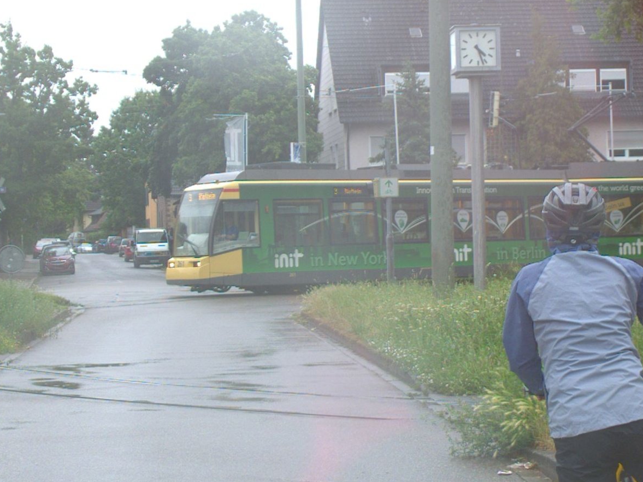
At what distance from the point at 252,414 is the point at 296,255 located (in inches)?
1334

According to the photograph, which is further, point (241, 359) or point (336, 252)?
point (336, 252)

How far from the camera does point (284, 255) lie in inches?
1932

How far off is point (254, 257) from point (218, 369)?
27.8m

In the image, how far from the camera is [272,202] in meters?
49.0

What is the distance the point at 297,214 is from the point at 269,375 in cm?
2937

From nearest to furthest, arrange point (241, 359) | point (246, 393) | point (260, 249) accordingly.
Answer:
point (246, 393) < point (241, 359) < point (260, 249)

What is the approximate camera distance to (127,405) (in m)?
16.4

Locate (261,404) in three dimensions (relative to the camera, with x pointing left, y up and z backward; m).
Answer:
(0.52, -1.43, -16.36)

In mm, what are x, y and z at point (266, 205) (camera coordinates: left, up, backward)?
(1436, 932, -49059)

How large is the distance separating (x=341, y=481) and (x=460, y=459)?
3.63ft

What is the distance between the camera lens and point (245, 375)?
64.2ft

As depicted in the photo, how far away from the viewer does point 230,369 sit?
821 inches

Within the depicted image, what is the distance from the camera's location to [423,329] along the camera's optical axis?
872 inches

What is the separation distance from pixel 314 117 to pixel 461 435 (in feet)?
190

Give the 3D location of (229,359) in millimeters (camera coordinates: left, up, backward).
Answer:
(1122, -1446, -22912)

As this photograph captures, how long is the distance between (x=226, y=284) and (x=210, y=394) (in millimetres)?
31226

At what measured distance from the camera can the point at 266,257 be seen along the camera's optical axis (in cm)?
4877

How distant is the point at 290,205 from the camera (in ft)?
161

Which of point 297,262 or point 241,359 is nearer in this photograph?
point 241,359

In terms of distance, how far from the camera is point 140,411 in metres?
15.8

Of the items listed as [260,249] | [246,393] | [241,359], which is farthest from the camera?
[260,249]
